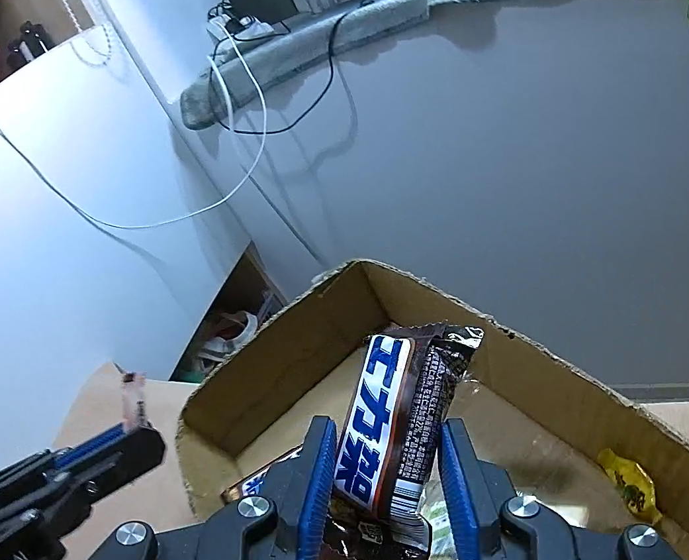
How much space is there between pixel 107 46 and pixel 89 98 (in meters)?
0.104

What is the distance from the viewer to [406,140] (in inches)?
21.09

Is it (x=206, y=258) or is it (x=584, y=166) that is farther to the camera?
(x=206, y=258)

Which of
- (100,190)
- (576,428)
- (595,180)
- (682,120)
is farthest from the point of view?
(100,190)

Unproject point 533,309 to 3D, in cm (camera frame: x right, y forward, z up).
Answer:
(33.0, 66.2, -4.7)

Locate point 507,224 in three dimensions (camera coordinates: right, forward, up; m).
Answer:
(0.239, 0.569, 0.086)

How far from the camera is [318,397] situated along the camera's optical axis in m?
0.272

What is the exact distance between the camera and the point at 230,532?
6.5 centimetres

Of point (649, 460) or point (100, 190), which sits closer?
point (649, 460)

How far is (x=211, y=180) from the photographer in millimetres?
709

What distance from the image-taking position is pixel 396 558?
0.312ft

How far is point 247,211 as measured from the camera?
74.2 centimetres

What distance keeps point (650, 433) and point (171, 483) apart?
12.57 inches

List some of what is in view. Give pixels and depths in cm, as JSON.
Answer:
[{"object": "brown chocolate bar", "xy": [399, 430], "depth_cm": 10.6}, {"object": "small yellow packet", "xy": [632, 480], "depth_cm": 12.7}]

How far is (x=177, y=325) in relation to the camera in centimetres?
62.7

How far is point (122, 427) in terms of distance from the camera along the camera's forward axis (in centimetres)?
15.2

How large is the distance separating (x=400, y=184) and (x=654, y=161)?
36.6 cm

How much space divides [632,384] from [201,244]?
2.959 ft
